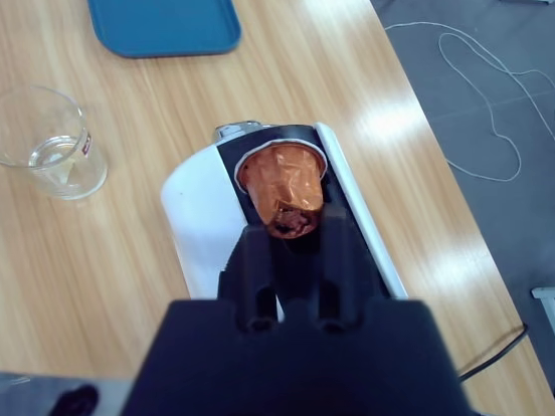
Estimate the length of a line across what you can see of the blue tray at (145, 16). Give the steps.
Physical size ≈ 17.0 cm
Edge pixels: (91, 16), (236, 16)
Size in the image = 236 − 91 = 145 px
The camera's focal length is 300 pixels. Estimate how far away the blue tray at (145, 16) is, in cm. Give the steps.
Depth = focal length × physical size ÷ size in the image = 300 × 17.0 ÷ 145 = 35.2 cm
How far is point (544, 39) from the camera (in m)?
2.201
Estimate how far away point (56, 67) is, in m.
0.314
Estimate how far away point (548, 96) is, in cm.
202.6
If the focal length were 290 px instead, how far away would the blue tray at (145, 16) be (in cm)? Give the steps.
Depth = focal length × physical size ÷ size in the image = 290 × 17.0 ÷ 145 = 34.0 cm
